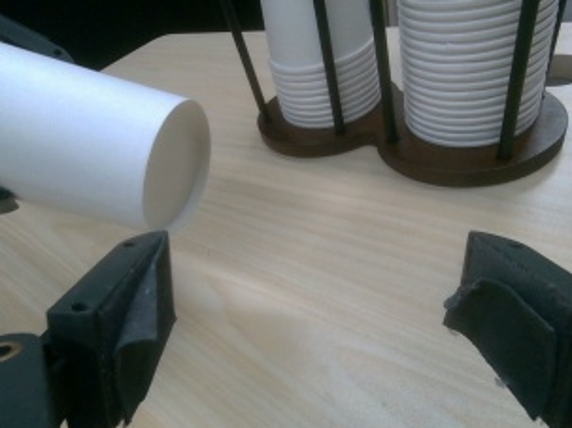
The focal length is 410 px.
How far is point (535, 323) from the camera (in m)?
0.07
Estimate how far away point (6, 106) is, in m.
0.14
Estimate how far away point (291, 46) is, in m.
0.25
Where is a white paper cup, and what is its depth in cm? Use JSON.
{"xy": [80, 138], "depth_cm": 13.7}
